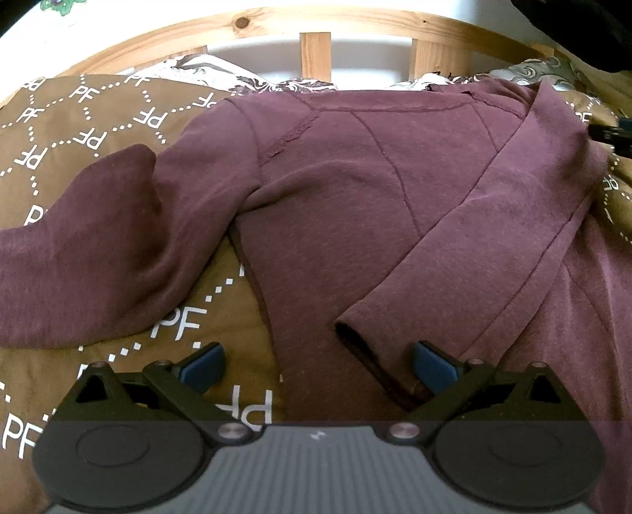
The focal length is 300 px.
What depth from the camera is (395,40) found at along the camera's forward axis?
35.5 cm

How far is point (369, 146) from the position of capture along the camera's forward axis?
22.9cm

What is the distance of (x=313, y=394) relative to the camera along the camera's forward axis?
0.447 ft

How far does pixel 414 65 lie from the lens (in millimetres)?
379

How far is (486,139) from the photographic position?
0.235 metres

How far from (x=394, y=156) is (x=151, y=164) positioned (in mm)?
189

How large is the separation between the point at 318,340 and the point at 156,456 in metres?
0.113

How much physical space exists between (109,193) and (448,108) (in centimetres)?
31.4

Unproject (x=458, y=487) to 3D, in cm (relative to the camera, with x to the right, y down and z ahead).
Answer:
(2.5, 3.8, 3.8)

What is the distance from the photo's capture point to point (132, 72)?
29.7 cm

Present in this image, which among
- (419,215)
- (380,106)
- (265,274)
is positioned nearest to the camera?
(265,274)

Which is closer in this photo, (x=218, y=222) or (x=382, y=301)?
(x=382, y=301)

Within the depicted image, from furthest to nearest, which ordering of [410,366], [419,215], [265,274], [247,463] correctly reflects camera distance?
1. [419,215]
2. [265,274]
3. [410,366]
4. [247,463]

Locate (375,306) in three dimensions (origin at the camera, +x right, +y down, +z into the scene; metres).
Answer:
(0.030, 0.017, 0.155)

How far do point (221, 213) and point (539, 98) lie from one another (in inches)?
15.13

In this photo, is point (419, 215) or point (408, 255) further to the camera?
point (419, 215)

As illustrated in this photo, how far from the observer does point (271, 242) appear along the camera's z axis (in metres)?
0.187

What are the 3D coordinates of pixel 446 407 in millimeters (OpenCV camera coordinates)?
(34, 35, 68)

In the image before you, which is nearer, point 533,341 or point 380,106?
point 533,341

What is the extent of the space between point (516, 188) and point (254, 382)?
25.2 cm

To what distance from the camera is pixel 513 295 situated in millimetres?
156

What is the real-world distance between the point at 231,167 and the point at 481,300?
0.666 feet

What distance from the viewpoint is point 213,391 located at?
0.136 meters
